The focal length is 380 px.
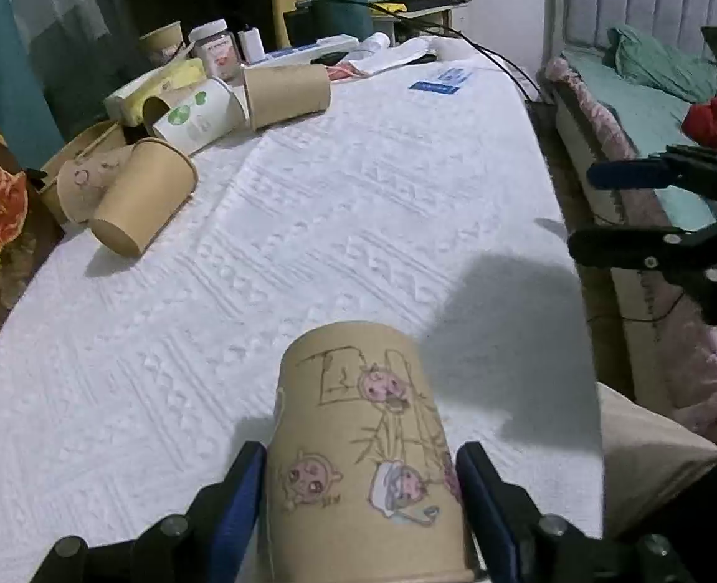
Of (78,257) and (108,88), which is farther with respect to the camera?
(108,88)

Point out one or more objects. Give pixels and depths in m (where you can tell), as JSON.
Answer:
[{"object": "brown paper cup", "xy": [364, 462], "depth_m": 0.083}, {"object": "bed", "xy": [663, 113]}]

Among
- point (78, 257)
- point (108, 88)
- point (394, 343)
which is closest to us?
point (394, 343)

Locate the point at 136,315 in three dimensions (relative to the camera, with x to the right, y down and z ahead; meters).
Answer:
(-0.148, 0.011, 0.226)

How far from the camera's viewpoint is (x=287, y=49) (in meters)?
0.536

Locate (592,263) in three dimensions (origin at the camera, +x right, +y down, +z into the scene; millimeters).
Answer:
(101, -16, 144)

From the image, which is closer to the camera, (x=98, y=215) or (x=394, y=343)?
(x=394, y=343)

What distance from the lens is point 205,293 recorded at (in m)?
0.227

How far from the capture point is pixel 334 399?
0.099 m

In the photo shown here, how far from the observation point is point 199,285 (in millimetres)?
233

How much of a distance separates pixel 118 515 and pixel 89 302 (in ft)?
0.570

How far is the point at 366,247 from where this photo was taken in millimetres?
233

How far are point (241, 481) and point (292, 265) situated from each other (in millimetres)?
161

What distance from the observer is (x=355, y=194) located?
271 millimetres

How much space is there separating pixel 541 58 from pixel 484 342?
222.8 cm

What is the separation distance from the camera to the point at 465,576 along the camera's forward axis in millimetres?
66

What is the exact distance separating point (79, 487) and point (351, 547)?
179 mm

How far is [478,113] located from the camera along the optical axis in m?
0.348
